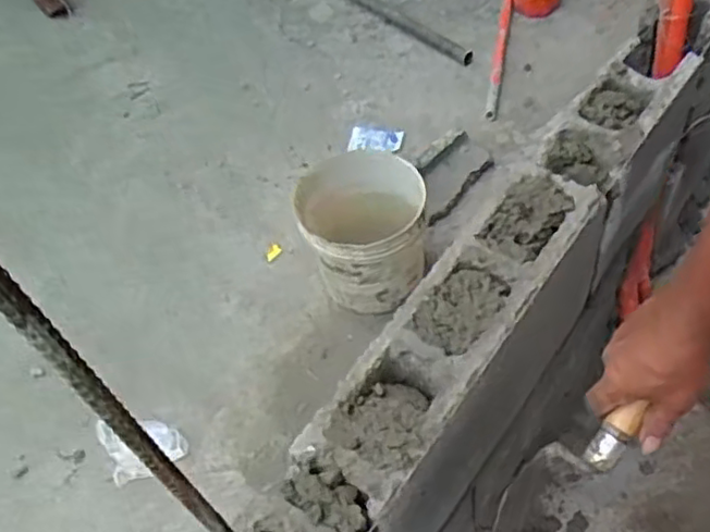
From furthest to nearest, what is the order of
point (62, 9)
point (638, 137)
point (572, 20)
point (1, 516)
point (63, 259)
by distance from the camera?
point (62, 9)
point (572, 20)
point (63, 259)
point (1, 516)
point (638, 137)

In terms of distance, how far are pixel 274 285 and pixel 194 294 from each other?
0.134 meters

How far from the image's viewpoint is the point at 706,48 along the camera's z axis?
796mm

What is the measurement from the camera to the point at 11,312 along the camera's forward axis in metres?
0.259

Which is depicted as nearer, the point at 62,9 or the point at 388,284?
the point at 388,284

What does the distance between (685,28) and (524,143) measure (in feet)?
1.950

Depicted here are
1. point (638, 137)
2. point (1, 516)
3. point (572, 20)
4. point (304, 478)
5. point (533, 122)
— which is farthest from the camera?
point (572, 20)

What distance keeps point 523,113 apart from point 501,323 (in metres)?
0.956

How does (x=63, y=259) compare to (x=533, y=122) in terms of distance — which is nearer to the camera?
(x=63, y=259)

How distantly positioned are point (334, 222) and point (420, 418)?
61.9cm

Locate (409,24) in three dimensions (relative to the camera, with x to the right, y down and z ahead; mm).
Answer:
(133, -522, 1675)

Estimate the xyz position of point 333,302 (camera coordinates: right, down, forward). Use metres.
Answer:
(-0.031, 0.068, 1.237)

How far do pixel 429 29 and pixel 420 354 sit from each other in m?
1.227

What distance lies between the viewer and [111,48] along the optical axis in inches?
69.98

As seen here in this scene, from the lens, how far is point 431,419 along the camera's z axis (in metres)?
0.548

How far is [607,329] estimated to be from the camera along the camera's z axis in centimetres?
100.6

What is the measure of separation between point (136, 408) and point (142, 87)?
0.798 m

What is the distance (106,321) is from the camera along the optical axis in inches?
50.51

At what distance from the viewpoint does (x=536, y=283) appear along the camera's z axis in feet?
2.014

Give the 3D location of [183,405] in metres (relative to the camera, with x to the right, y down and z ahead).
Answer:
(-0.264, 0.224, 1.147)

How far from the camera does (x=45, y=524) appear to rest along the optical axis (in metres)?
1.059

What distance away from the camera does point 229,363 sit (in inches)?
47.06

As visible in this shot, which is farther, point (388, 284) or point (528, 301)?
point (388, 284)
